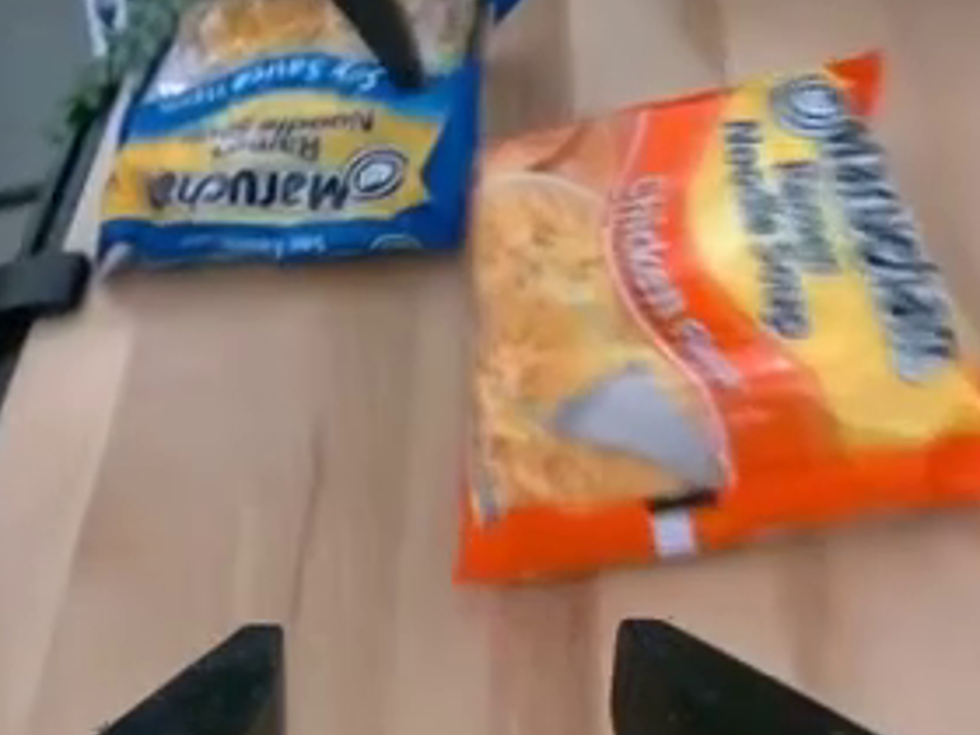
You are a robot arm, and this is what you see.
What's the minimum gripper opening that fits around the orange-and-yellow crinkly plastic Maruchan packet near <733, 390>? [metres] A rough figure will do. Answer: 0.10 metres
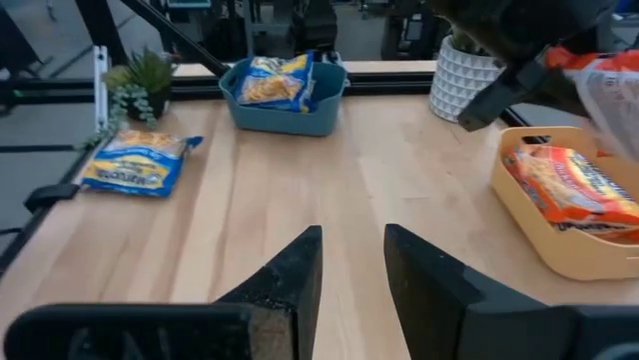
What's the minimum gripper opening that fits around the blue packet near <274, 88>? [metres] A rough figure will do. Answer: 0.12 metres
